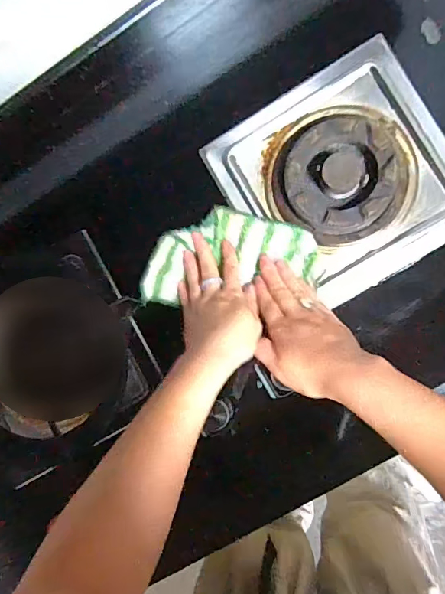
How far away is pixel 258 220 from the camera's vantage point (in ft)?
1.659

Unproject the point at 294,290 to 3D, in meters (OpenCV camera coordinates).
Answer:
(0.077, -0.004, 0.471)

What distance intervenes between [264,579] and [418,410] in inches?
14.87

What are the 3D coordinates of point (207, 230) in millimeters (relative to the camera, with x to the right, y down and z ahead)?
(-15, -71, 514)

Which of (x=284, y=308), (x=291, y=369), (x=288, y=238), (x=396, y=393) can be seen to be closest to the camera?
(x=396, y=393)

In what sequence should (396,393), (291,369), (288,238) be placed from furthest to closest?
1. (288,238)
2. (291,369)
3. (396,393)

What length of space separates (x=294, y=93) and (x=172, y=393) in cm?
36.3

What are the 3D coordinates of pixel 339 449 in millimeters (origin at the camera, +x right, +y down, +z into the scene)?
(143, 186, 523)

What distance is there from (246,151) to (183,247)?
12.9 cm

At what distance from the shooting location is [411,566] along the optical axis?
1.982 ft

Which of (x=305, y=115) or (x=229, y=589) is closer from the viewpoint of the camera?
(x=305, y=115)

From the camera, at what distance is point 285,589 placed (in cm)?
55.9

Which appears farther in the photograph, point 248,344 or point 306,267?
point 306,267

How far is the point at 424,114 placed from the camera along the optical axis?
50.0 cm

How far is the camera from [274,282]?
0.482 metres

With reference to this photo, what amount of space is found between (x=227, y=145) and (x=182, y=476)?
1.196 ft

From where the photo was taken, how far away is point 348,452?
0.519 m

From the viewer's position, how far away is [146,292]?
0.523 meters

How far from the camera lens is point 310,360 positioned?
393mm

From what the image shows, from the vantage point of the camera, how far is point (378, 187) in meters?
0.475

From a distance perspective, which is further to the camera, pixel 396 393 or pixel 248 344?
pixel 248 344

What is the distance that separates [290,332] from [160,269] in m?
0.181

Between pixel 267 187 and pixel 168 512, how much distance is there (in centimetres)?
35.9
